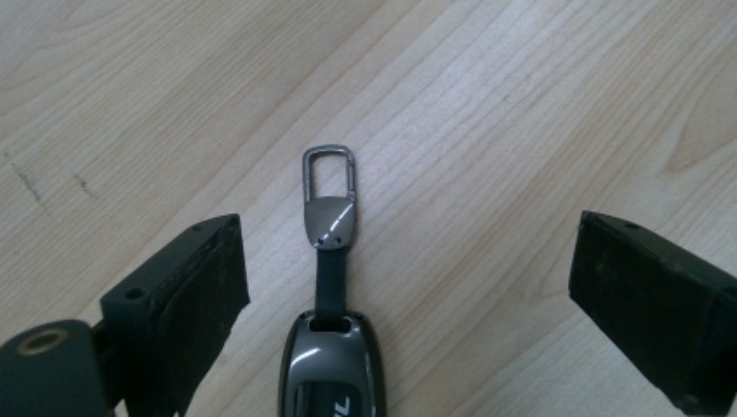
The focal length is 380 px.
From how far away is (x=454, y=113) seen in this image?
0.16 m

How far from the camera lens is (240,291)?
0.09 metres

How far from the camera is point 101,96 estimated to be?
0.566 feet

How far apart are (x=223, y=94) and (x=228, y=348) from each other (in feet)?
0.36

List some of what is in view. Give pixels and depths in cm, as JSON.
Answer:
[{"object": "car key", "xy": [332, 369], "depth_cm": 13.9}]

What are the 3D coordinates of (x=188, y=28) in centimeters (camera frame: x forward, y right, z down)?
(17.0, -8.2, -8.2)

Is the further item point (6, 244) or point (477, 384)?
point (6, 244)

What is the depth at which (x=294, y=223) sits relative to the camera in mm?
161

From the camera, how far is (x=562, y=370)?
0.15m

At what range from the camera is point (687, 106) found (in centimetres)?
14.7

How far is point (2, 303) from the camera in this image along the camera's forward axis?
0.17 metres

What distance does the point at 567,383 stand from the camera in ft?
0.48

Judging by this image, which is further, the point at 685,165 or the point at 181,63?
the point at 181,63

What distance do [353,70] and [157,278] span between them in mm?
123

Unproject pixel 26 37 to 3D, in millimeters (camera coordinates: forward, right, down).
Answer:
(178, -162, -81)

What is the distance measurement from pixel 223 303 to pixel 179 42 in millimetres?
139

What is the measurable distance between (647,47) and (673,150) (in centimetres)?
4.2
